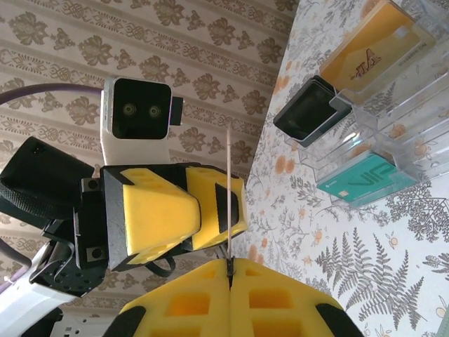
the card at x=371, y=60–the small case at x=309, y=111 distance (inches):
3
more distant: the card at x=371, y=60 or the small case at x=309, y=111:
small case
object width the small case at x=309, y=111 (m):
0.06
